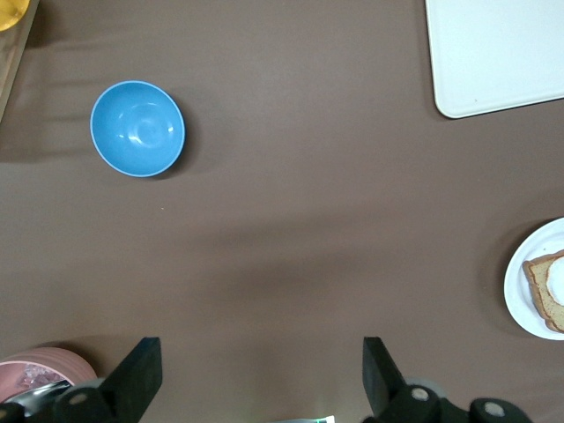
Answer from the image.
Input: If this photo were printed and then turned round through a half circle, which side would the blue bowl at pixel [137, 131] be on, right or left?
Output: Right
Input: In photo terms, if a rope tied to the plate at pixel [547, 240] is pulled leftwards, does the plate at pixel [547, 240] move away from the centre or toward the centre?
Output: Toward the centre
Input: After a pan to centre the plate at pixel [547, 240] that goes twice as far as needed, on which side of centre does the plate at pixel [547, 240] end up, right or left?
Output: Left
